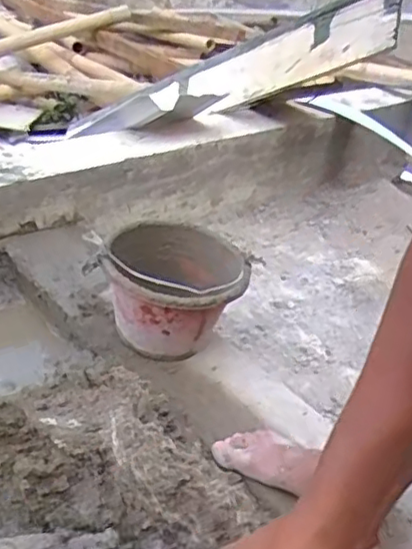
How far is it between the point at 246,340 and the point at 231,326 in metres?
0.05

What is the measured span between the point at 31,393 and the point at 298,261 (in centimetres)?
90.0

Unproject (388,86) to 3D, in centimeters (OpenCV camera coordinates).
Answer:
(63.1, -65.4, 222.1)

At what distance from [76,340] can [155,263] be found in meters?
0.20

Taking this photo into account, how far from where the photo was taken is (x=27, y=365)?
110.0 cm

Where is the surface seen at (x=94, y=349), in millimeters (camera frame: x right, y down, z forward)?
(-194, 131, 1077)

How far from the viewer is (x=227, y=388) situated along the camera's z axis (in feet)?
3.39

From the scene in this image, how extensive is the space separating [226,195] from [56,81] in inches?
56.00

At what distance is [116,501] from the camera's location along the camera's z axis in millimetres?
801

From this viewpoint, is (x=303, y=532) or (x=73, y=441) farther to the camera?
(x=73, y=441)

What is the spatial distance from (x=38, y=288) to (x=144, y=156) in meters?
0.46

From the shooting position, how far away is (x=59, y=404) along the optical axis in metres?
0.95

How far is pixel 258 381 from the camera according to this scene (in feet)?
3.52

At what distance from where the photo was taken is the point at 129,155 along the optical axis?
143.9cm

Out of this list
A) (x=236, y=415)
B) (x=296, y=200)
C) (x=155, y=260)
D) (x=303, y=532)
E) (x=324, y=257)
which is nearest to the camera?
(x=303, y=532)

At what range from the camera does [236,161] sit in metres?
1.72

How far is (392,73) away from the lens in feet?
7.57

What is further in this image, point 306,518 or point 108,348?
point 108,348

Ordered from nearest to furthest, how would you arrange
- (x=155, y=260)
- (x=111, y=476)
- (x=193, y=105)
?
(x=111, y=476), (x=155, y=260), (x=193, y=105)

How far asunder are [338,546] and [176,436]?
1.643 feet

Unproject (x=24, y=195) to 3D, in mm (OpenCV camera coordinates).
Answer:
(-367, -161, 1248)

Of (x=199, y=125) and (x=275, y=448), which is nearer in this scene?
(x=275, y=448)

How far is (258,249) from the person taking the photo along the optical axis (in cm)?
170.1
